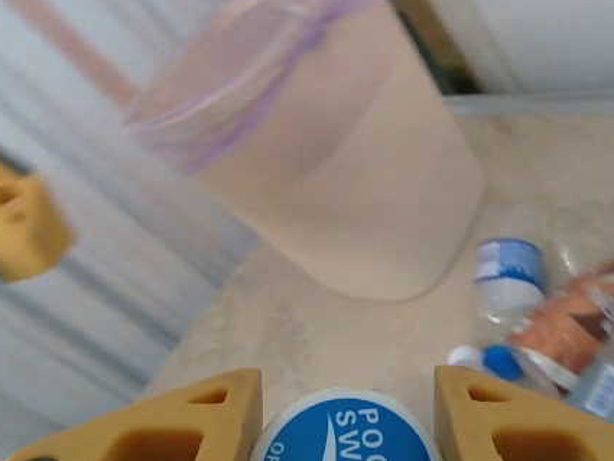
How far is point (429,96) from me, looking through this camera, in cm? 55.2 cm, roughly.
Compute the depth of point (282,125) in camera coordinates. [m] Roughly 0.447 m.
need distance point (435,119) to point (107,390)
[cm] My estimate is 62.3 cm.
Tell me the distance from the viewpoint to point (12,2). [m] The camera is 0.721 m from point (12,2).
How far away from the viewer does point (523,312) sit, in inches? Depth: 18.0 in.
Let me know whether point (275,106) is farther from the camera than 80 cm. No.
